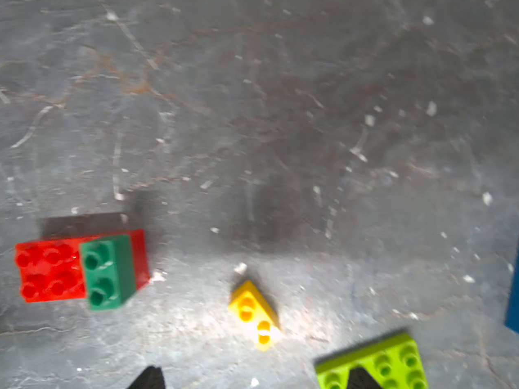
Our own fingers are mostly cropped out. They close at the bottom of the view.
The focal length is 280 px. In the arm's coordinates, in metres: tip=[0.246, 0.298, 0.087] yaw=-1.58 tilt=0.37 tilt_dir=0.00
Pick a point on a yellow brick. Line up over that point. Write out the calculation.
Yellow brick: pixel (255, 313)
Going straight down, the gripper lands at: (262, 308)
Gap right in the picture ~ -0.004 m
Gap up in the picture ~ -0.002 m
Picture right, in the arm's axes = (cos(yaw), sin(yaw)) = (cos(-1.58), sin(-1.58)) = (-0.009, -1.000)
Picture up, in the arm's axes = (-sin(yaw), cos(yaw)) = (1.000, -0.009)
Move = gap right * picture right + gap up * picture up = -0.004 * (-0.009, -1.000) + (-0.002) * (1.000, -0.009) = (-0.002, 0.004) m
New position = tip + move = (0.246, 0.298) + (-0.002, 0.004) = (0.244, 0.302) m
Length of the move = sqrt((-0.002)**2 + 0.004**2) = 0.004 m
Already lined up (within 0.02 m)? 0.004 < 0.02, so yes
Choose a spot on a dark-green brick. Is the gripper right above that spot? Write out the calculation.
Dark-green brick: pixel (108, 272)
Going straight down, the gripper lands at: (262, 308)
Gap right in the picture ~ -0.074 m
Gap up in the picture ~ 0.024 m
Picture right, in the arm's axes = (cos(yaw), sin(yaw)) = (cos(-1.58), sin(-1.58)) = (-0.009, -1.000)
Picture up, in the arm's axes = (-sin(yaw), cos(yaw)) = (1.000, -0.009)
Move = gap right * picture right + gap up * picture up = -0.074 * (-0.009, -1.000) + 0.024 * (1.000, -0.009) = (0.025, 0.074) m
New position = tip + move = (0.246, 0.298) + (0.025, 0.074) = (0.271, 0.372) m
Length of the move = sqrt(0.025**2 + 0.074**2) = 0.078 m
Lined up (within 0.02 m)? 0.078 >= 0.02, so no
